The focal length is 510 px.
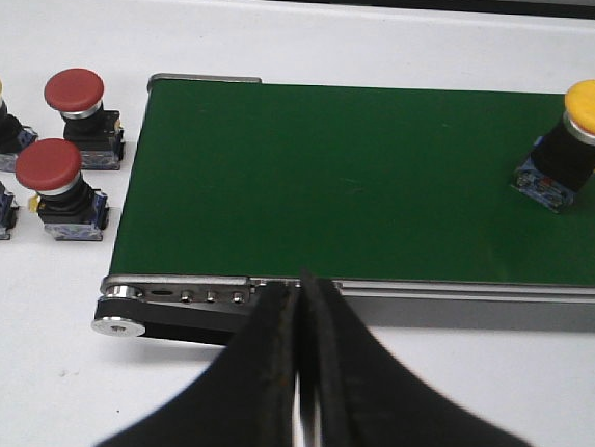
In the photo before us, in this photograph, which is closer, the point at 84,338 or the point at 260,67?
the point at 84,338

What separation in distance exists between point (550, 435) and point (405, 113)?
22.0 cm

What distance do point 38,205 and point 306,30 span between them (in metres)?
0.30

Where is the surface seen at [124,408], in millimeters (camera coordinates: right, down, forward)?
(-103, 109, 312)

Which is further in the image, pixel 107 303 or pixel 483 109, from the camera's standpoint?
pixel 483 109

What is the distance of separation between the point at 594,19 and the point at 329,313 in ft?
1.87

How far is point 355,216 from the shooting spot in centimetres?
30.7

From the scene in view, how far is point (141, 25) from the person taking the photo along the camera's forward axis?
0.48 m

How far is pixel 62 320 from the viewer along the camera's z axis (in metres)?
0.33

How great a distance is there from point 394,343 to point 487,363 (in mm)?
61

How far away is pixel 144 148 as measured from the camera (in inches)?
12.79

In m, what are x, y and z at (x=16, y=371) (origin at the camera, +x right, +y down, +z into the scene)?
(-0.172, 0.090, 0.318)

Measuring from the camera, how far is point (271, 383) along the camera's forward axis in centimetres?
7.5

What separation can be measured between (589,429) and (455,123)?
0.683ft

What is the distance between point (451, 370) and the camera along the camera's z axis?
13.17 inches

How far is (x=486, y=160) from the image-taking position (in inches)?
13.12

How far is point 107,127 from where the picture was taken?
36.9 cm

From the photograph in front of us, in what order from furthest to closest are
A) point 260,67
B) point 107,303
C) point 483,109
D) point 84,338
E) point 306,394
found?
1. point 260,67
2. point 483,109
3. point 84,338
4. point 107,303
5. point 306,394

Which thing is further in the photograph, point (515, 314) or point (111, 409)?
point (515, 314)

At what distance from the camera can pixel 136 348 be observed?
0.33 meters

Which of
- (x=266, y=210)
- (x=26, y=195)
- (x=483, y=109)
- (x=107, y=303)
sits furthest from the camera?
(x=26, y=195)

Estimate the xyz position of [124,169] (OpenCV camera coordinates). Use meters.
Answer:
(-0.136, -0.042, 0.397)

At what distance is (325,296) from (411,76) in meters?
0.40
